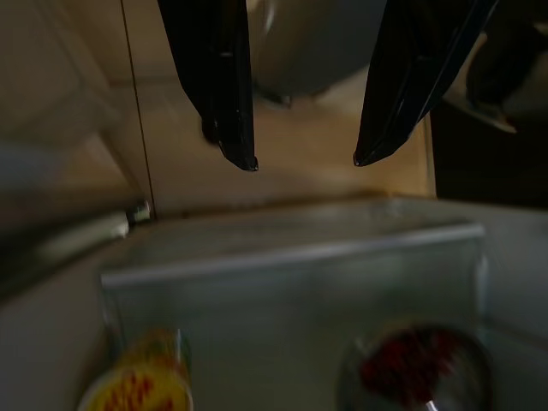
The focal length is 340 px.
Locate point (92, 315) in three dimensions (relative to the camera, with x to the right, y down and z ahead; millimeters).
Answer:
(-168, 96, 310)

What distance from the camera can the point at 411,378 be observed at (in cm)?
30.1

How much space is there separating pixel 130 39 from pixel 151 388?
611 millimetres

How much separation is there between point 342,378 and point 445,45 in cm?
33.2

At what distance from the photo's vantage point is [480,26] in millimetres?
65

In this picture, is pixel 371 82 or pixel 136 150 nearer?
pixel 371 82

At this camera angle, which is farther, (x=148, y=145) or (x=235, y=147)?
(x=148, y=145)

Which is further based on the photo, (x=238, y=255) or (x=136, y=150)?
(x=136, y=150)

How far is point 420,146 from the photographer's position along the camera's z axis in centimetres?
72.4

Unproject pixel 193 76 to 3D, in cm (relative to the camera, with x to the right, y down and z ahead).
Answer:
(-1.8, -3.0, 7.5)

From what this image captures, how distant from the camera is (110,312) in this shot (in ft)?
1.094

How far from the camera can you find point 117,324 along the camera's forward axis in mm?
335

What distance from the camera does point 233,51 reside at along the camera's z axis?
7.1 centimetres

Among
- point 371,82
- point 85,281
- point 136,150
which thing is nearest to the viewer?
point 371,82

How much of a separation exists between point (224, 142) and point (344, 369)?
1.017 feet

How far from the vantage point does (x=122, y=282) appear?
33.6 centimetres

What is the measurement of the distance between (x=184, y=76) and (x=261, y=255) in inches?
11.48

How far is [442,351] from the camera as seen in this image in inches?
12.19

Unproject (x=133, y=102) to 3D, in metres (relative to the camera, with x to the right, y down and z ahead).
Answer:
(-0.263, -0.204, 0.627)

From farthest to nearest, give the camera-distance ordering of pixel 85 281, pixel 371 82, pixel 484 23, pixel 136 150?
pixel 136 150 → pixel 85 281 → pixel 371 82 → pixel 484 23

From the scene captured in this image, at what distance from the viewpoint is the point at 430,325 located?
32.5cm
